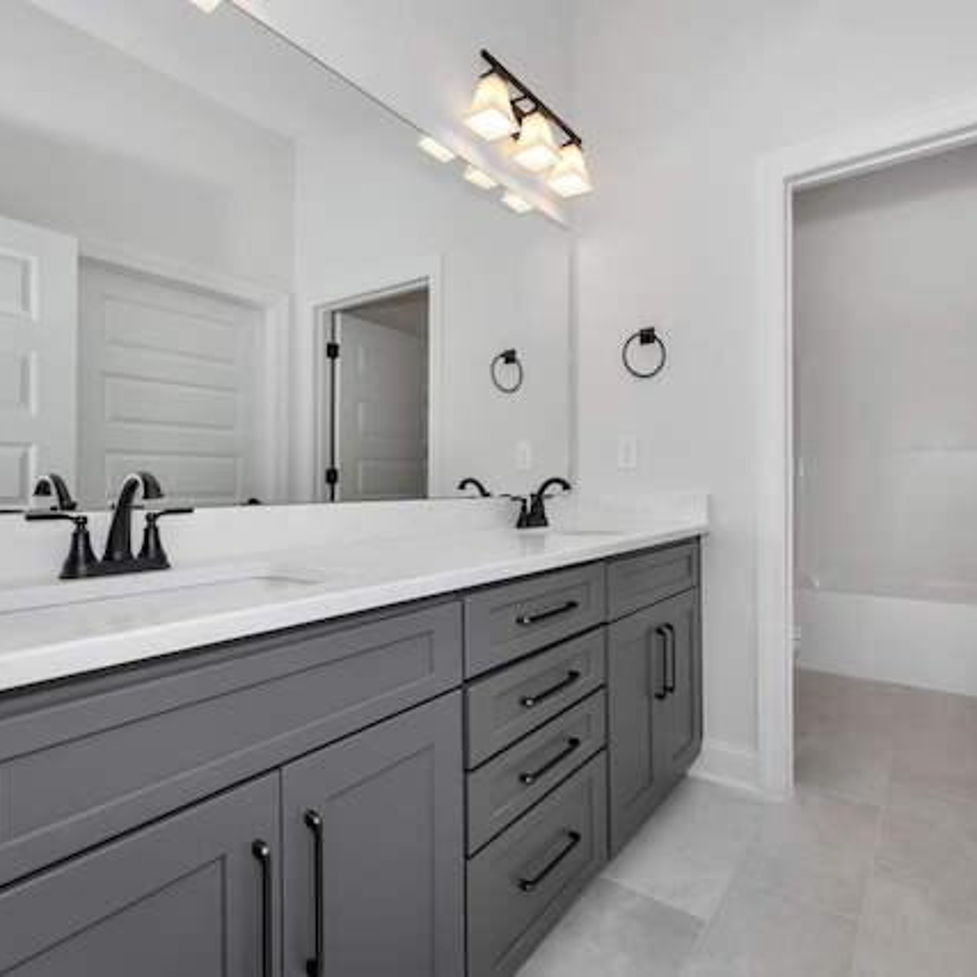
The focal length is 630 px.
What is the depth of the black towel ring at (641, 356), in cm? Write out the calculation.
Edge pixels: (644, 326), (644, 380)
Actual size ≈ 19.0 cm
Apparent size = 380 − 326 = 54 px
Distance = focal length × actual size / apparent size = 630 × 19.0 / 54 = 221.7 cm
